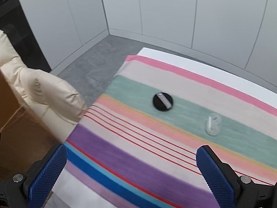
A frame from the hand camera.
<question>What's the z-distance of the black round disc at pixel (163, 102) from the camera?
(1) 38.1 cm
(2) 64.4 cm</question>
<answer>1</answer>
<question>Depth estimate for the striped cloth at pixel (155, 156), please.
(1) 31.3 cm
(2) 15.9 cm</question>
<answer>1</answer>
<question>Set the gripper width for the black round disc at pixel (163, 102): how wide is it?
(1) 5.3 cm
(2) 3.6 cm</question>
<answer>1</answer>
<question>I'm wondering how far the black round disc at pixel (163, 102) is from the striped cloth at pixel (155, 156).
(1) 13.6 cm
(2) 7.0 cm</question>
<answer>1</answer>
